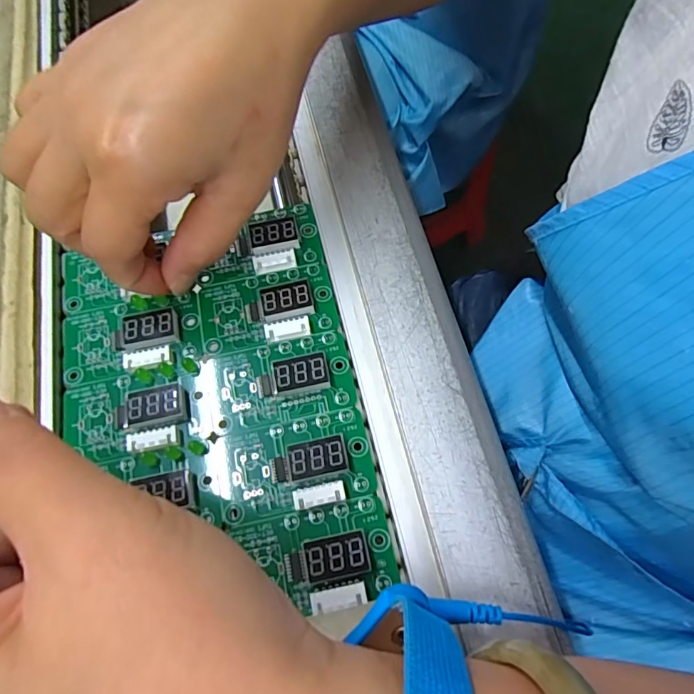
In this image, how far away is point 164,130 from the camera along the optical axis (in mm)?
155

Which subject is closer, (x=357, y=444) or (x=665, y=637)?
(x=357, y=444)

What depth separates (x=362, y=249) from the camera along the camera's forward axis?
22.5 centimetres

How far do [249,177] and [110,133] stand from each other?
0.05 meters

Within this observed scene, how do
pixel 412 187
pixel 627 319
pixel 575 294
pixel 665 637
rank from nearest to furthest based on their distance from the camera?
pixel 627 319 < pixel 575 294 < pixel 665 637 < pixel 412 187

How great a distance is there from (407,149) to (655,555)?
506mm

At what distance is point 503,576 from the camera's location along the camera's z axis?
0.562ft

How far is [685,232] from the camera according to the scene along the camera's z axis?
0.577 feet

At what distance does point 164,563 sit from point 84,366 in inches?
6.06

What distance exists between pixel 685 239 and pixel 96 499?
202mm

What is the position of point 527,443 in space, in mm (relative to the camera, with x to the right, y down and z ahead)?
(119, 63, 320)

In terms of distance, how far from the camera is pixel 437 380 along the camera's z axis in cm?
20.0

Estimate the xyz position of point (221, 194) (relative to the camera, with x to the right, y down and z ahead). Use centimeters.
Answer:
(-4.7, -5.7, 18.4)

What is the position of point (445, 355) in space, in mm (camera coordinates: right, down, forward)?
(41, 3, 204)

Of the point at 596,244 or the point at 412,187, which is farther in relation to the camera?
the point at 412,187

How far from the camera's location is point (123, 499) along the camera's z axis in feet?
0.34

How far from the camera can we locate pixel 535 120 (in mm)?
1330

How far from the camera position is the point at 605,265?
202 millimetres

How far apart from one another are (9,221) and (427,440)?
0.22 metres

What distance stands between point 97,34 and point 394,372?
0.16 meters

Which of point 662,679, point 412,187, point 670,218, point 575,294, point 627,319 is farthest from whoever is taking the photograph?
point 412,187

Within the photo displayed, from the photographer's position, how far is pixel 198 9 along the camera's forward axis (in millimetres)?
160

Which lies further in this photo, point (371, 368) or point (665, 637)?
point (665, 637)
